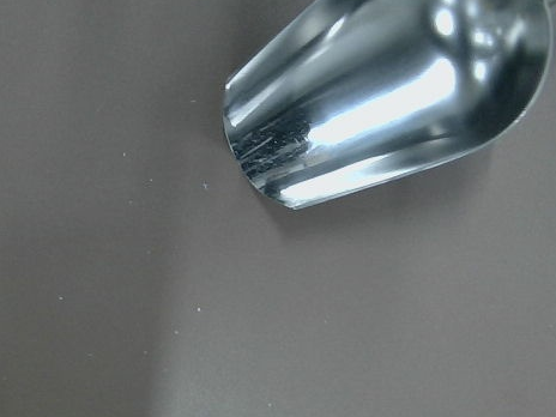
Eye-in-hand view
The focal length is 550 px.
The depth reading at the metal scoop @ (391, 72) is 0.261 m.
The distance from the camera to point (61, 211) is 0.275 m.
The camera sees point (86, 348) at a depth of 0.277 m.
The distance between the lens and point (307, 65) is 0.259 m.
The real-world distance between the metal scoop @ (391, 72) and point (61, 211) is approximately 0.174 m.
